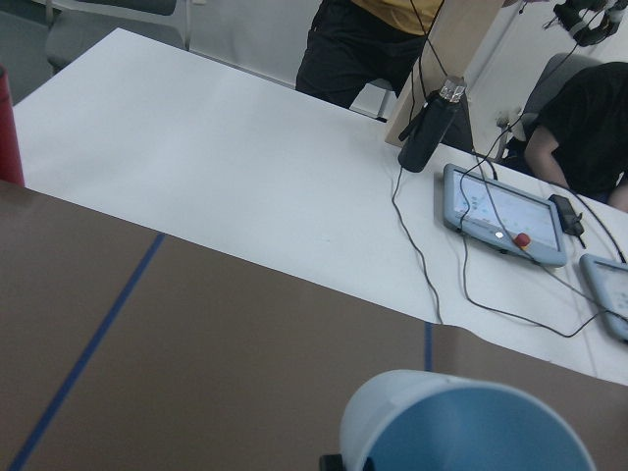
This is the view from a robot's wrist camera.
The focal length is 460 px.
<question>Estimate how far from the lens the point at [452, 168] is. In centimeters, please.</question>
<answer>The point at [452, 168] sits about 110 centimeters away.</answer>
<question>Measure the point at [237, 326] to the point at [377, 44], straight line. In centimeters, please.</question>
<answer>They're about 108 centimeters apart.</answer>
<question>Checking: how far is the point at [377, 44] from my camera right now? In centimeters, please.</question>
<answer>Its depth is about 136 centimeters.</answer>
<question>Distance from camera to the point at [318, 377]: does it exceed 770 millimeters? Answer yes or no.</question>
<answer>no</answer>
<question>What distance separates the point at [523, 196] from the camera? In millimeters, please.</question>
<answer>1120 millimeters from the camera.</answer>
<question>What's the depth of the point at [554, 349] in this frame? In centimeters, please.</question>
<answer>I'd say 86 centimeters.</answer>
